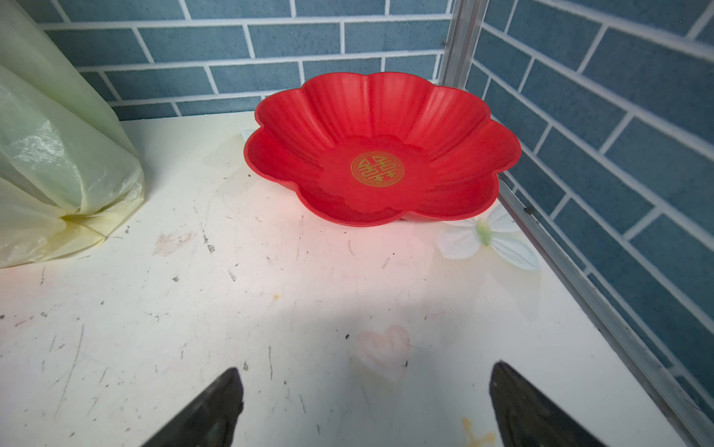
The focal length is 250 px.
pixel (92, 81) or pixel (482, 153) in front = pixel (482, 153)
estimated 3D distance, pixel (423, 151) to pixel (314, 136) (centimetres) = 13.6
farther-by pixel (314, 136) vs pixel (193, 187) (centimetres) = 4.1
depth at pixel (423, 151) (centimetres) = 31.4
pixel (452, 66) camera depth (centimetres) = 39.4
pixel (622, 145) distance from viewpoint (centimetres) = 21.4
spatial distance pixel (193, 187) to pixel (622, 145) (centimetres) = 40.3
